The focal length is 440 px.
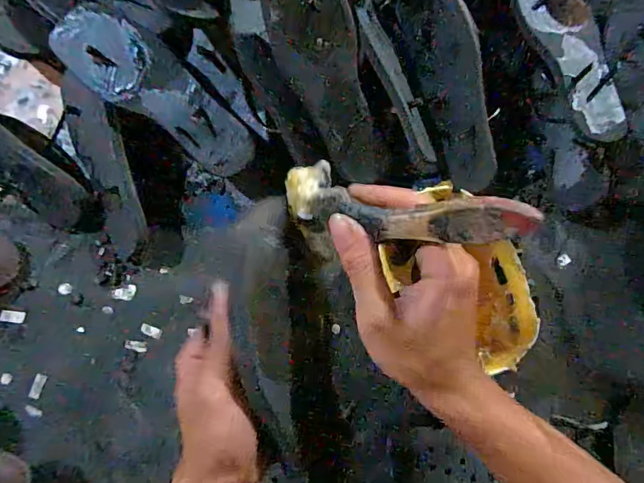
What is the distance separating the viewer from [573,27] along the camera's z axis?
0.457 m

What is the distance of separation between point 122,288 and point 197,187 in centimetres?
14.3

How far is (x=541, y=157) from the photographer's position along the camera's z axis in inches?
19.50

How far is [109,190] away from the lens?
0.521 m

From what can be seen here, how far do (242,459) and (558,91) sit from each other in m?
0.477

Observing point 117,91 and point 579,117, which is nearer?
point 579,117

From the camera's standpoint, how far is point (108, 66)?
0.489 meters

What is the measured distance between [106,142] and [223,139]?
12.2cm

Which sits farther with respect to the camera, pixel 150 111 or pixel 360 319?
pixel 150 111

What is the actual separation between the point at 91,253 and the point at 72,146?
0.132 metres

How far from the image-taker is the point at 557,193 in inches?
19.35

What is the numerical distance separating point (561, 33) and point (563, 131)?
0.105 meters

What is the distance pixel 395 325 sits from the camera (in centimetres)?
23.8

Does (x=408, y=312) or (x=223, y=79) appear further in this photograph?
(x=223, y=79)

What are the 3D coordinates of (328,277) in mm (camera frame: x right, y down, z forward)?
(6, 23, 278)

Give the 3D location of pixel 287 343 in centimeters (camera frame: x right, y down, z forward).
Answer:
(-2.0, 6.3, 27.5)

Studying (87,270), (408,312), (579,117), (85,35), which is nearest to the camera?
(408,312)

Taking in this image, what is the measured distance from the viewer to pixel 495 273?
453 mm

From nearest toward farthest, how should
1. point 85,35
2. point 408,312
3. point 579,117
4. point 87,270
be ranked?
point 408,312 < point 579,117 < point 85,35 < point 87,270

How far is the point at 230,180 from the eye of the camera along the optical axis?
1.701 ft

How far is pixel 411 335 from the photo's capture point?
0.238m

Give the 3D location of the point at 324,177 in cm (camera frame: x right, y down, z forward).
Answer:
(0.3, -3.9, 27.3)
